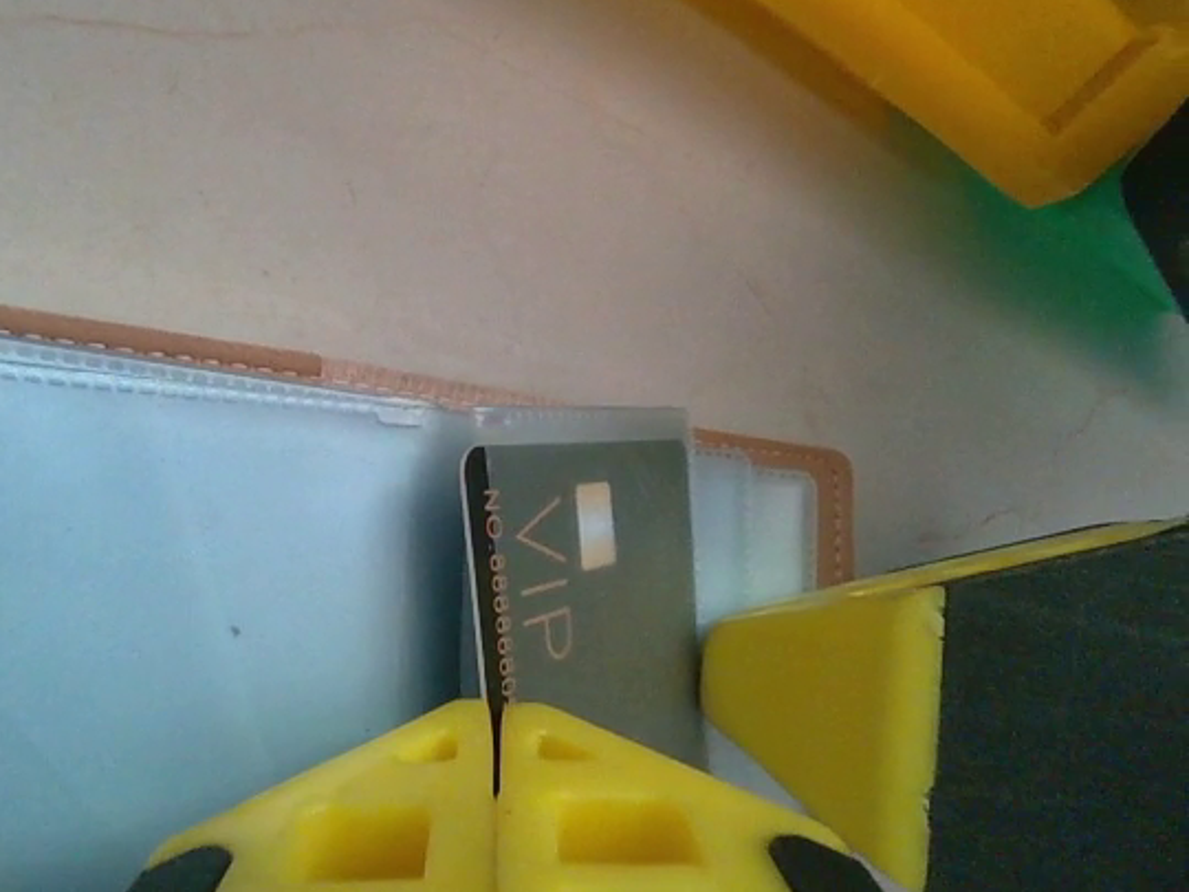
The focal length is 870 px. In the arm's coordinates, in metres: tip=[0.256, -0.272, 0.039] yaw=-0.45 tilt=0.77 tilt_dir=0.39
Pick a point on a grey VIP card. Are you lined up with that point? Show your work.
Grey VIP card: pixel (588, 595)
Going straight down, the gripper lands at: (420, 718)
Gap right in the picture ≈ 0.019 m
Gap up in the picture ≈ 0.015 m
Picture right, in the arm's axes = (cos(yaw), sin(yaw)) = (cos(-0.45), sin(-0.45)) = (0.900, -0.435)
Picture up, in the arm's axes = (-sin(yaw), cos(yaw)) = (0.435, 0.900)
Move = gap right · picture right + gap up · picture up = 0.019 · (0.900, -0.435) + 0.015 · (0.435, 0.900) = (0.024, 0.005) m
Target = tip + move = (0.256, -0.272) + (0.024, 0.005) = (0.280, -0.267) m
Distance to move = √(0.024² + 0.005²) = 0.025 m
Lined up (within 0.02 m)? 0.025 ≥ 0.02, so no
